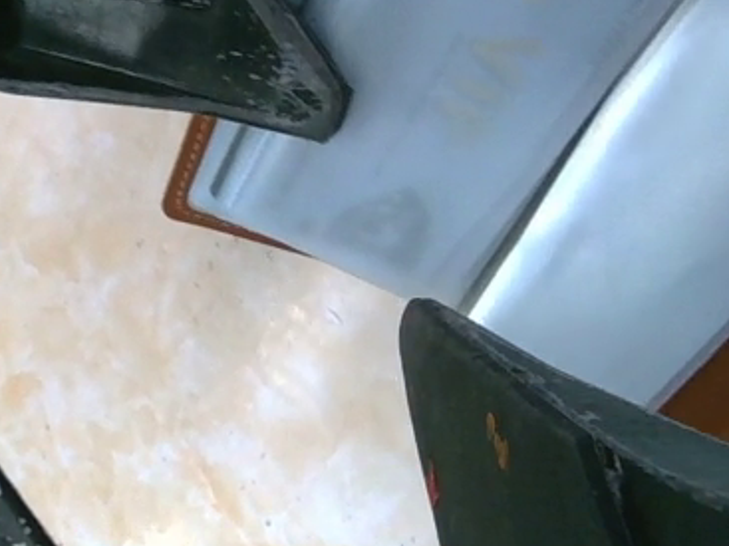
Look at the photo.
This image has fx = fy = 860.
Q: Please estimate how far pixel <211, 312> lies from pixel <66, 78>. [inches] Format: JSON
A: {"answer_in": 4.3}
Q: Camera-to-pixel <622, 425> range in inches? Format: JSON
A: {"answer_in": 3.9}
Q: Check whether the distance from the camera to pixel <666, 320> exceeds 3 inches. Format: JSON
A: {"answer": true}
